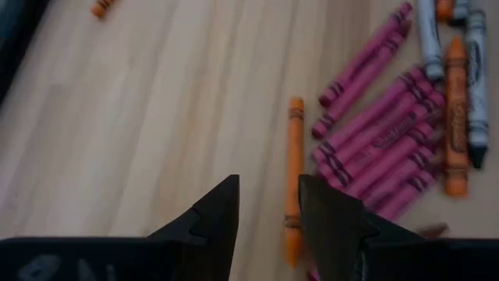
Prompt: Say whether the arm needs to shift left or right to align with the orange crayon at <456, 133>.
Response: right

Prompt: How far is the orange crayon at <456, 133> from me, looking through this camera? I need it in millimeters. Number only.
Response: 127

